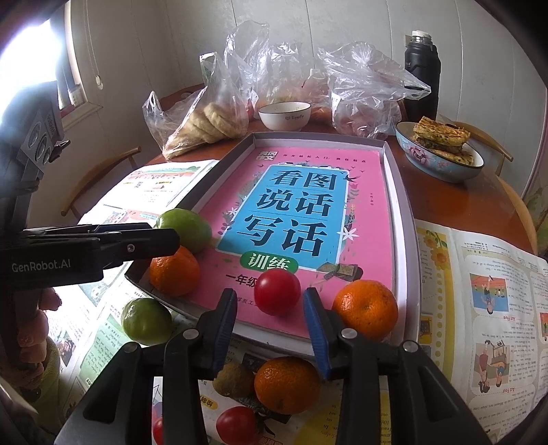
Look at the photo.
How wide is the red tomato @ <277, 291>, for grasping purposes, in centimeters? 3.1 cm
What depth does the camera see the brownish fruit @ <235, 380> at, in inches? 4.2 in
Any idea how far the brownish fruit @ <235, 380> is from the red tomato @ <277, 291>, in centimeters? 6.4 cm
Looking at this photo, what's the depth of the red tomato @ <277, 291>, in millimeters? 131 mm
